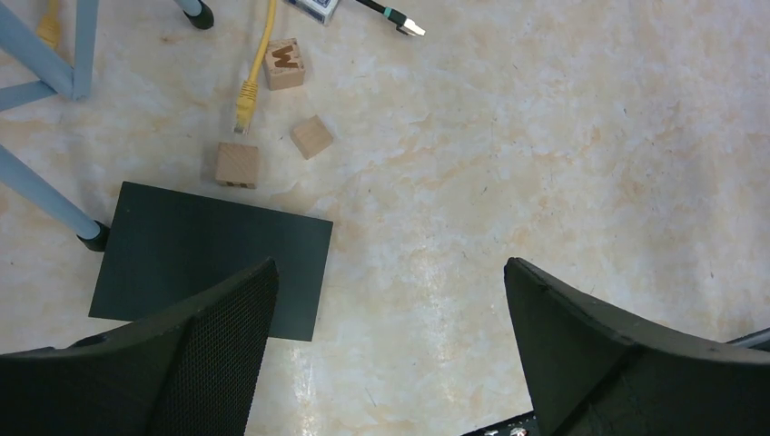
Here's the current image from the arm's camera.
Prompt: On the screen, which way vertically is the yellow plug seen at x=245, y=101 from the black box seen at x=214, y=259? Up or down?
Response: Up

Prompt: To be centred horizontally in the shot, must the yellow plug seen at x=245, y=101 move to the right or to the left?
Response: Right

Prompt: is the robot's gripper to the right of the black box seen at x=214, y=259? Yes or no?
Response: Yes

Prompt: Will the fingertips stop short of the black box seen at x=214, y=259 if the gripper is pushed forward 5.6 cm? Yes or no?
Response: Yes

